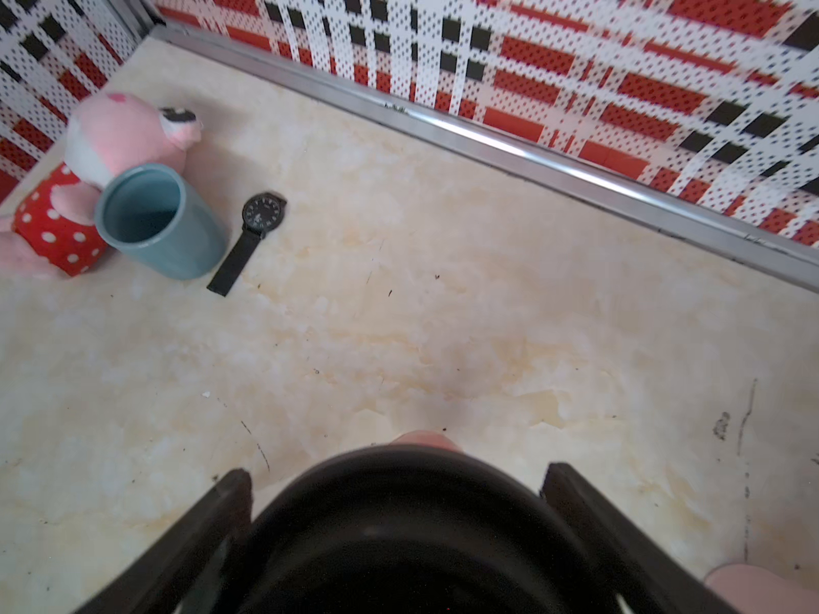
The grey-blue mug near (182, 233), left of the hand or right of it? left
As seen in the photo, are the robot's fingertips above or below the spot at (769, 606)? above
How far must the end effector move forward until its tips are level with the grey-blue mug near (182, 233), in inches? 8.6 inches
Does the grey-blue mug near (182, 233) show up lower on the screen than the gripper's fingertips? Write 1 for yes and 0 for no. 0
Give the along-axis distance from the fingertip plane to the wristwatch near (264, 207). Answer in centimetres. 29.2 centimetres
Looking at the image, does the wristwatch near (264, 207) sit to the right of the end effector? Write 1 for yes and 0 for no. 0
